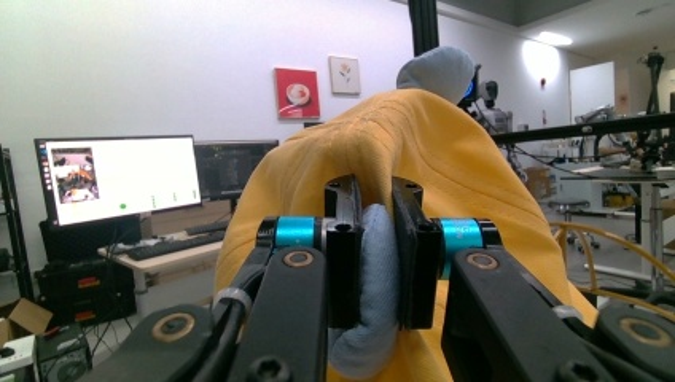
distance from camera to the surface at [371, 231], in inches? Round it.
About 4 inches.
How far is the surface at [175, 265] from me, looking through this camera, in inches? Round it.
About 52 inches.
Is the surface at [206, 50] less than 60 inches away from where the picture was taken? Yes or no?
No.
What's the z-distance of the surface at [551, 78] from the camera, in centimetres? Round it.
About 568 centimetres.
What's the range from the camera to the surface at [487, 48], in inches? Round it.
About 201 inches.
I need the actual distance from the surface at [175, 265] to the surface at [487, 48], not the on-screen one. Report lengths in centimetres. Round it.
About 532 centimetres.
